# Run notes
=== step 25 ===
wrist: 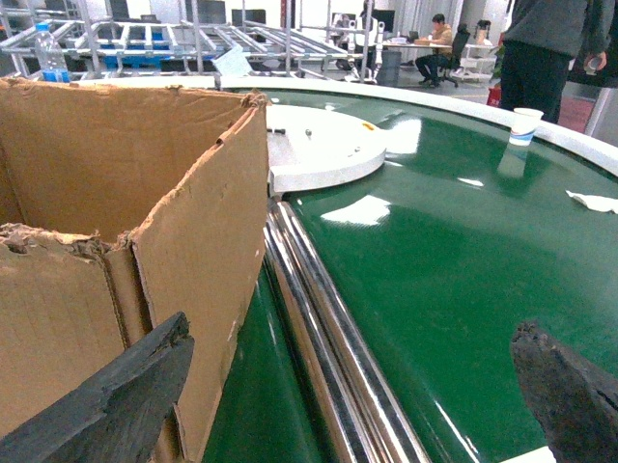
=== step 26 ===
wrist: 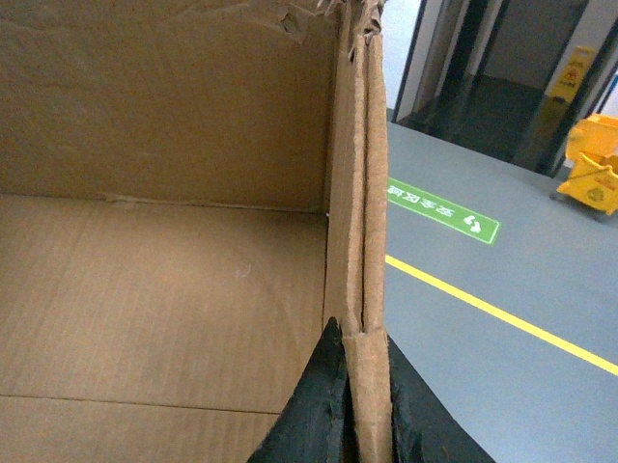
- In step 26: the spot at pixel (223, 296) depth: 26.5 cm
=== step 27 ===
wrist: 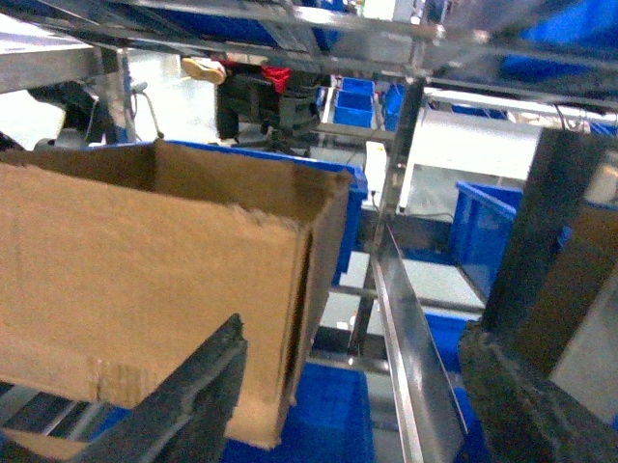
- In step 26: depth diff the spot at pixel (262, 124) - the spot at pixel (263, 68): 3.4 cm
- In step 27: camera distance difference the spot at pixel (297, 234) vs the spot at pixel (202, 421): 17.8 cm
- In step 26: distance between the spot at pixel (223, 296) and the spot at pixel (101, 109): 13.5 cm
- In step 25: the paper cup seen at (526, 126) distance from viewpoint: 99.0 cm
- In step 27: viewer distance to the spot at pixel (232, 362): 8.7 cm
